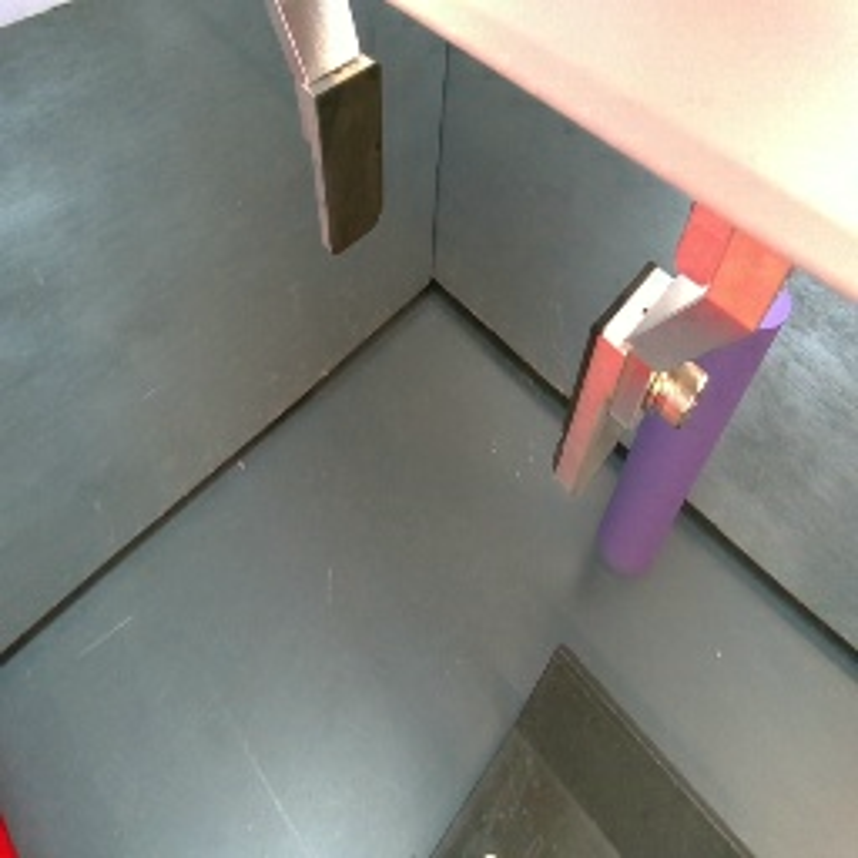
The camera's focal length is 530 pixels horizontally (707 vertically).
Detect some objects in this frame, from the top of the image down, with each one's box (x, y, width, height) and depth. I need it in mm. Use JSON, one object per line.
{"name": "purple cylinder", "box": [600, 292, 191, 284], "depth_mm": 244}
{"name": "dark gray tray", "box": [436, 647, 315, 211], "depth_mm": 246}

